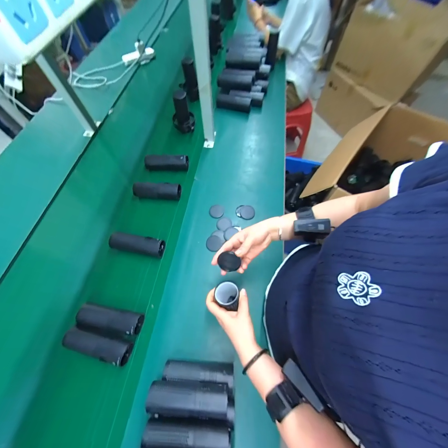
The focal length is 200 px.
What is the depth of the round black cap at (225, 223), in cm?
67.9
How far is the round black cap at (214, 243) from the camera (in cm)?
64.9
